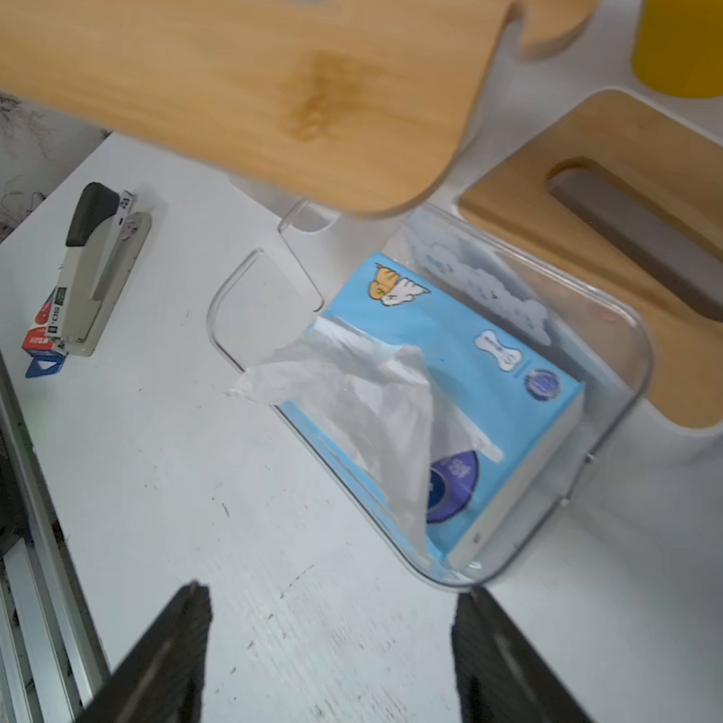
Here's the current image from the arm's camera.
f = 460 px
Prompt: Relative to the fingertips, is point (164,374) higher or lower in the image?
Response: higher

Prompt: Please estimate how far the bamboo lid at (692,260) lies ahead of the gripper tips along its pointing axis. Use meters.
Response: approx. 0.158m

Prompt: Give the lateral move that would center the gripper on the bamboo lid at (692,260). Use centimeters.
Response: right: 17.9cm

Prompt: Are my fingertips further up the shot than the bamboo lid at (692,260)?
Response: no

